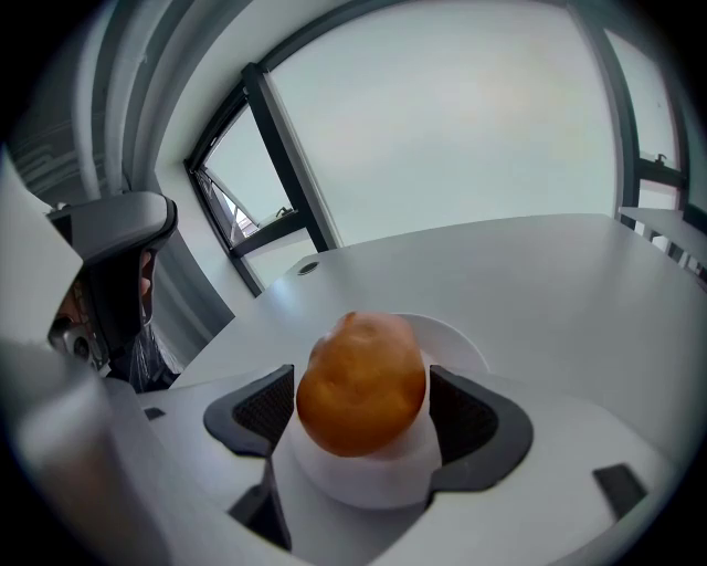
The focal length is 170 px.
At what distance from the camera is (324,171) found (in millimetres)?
674

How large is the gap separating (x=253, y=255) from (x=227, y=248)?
247 millimetres

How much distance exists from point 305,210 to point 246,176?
633 mm

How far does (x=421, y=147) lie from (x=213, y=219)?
140.2 cm

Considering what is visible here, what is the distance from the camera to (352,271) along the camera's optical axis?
303 mm

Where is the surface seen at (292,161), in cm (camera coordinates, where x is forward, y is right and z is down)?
(61.0, -28.1, -52.3)

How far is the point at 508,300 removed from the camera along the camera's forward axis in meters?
0.125

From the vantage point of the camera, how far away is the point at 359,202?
71.3cm

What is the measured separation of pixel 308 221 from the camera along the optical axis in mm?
756

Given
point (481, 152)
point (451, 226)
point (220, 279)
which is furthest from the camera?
point (220, 279)

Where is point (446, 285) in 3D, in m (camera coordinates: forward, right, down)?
(0.178, 0.104, 0.005)

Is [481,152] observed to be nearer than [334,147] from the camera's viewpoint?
Yes

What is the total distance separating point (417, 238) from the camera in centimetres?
33.2

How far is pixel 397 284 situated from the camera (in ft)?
0.711

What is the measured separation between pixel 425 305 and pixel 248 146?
47.96 inches

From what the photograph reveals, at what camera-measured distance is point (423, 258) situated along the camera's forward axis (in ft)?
0.828

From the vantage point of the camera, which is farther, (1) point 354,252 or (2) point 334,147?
(2) point 334,147

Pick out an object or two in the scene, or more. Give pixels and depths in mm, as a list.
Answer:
- food (361,380): 56 mm
